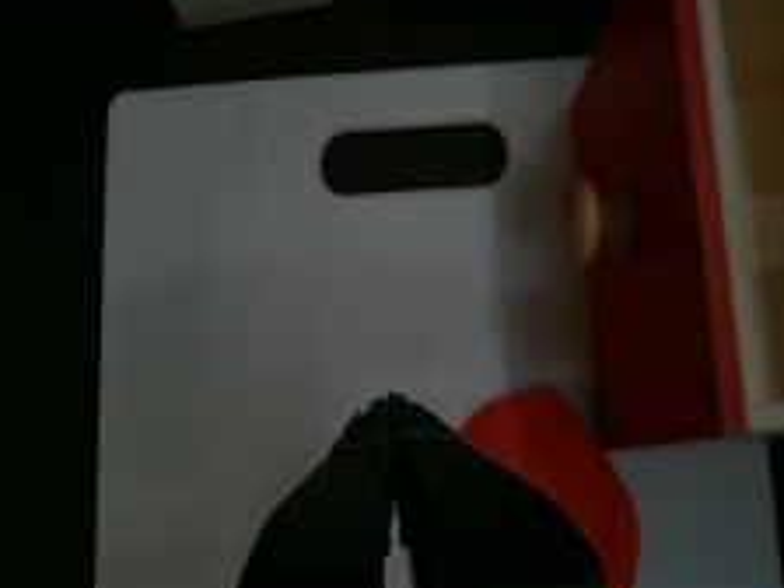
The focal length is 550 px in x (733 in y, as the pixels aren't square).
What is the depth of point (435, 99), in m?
0.26
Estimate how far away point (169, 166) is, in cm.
26.2
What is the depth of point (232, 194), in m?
0.26
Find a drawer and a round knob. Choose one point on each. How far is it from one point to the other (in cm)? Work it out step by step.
Drawer: pixel (691, 103), depth ≈ 15.4 cm
Round knob: pixel (610, 232), depth ≈ 19.0 cm
Gap across the image ≈ 2.2 cm
Depth gap = 19.0 − 15.4 = 3.6 cm
Distance = √(gap across the image² + depth gap²) = √(2.2² + 3.6²) = 4.2 cm
